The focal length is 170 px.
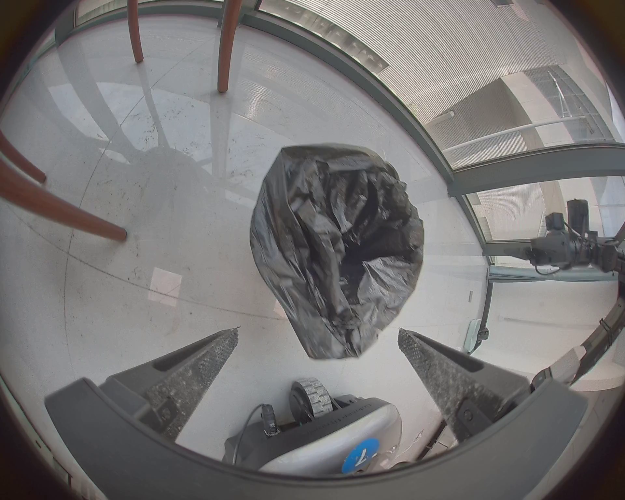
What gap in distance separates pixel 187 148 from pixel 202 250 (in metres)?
0.230

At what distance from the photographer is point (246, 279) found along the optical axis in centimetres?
35.2

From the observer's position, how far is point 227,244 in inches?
13.10

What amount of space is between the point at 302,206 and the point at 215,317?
317 mm

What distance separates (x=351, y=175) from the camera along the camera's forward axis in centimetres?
17.8

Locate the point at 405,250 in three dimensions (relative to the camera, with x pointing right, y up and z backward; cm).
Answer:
(14.2, 0.0, -23.7)

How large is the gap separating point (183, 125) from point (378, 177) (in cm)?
43.0

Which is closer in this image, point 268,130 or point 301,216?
point 301,216

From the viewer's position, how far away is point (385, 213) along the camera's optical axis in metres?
0.235

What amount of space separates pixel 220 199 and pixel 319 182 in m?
0.263

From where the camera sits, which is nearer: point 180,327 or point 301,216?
point 301,216

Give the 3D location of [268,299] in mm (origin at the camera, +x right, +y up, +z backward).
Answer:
(-100, -113, -375)

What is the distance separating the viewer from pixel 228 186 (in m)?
0.331

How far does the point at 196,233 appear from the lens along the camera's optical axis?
302 mm

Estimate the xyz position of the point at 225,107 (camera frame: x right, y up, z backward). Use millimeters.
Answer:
(-215, 352, -312)

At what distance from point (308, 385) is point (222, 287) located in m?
0.312

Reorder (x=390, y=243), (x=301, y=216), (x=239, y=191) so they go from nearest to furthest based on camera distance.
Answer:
(x=301, y=216)
(x=390, y=243)
(x=239, y=191)

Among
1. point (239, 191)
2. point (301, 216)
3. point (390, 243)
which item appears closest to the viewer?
point (301, 216)

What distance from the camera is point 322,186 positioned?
0.162 m

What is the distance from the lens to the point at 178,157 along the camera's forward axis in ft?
0.901

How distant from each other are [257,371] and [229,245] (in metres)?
0.318

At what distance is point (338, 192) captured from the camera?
180 mm
